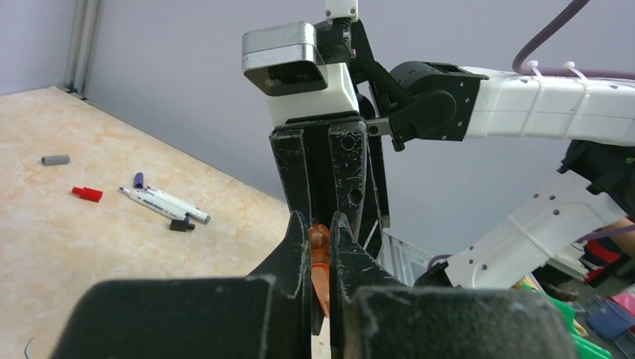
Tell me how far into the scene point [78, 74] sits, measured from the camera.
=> 67.1 cm
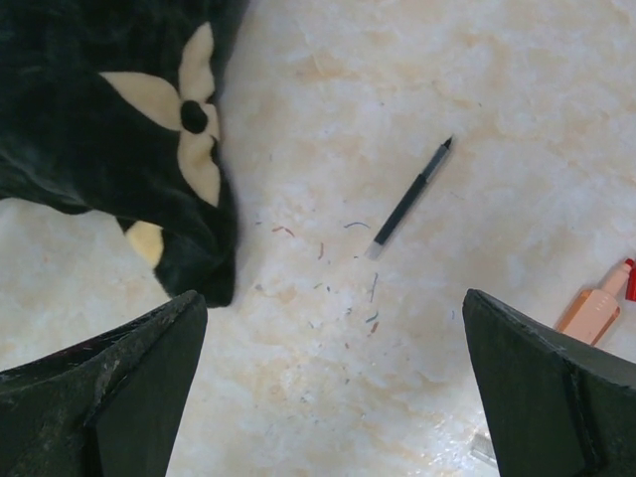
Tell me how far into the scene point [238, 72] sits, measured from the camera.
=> 42.4 cm
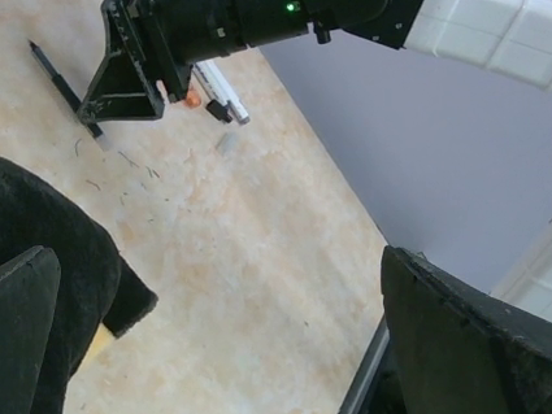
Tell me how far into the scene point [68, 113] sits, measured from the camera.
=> 48.0 cm
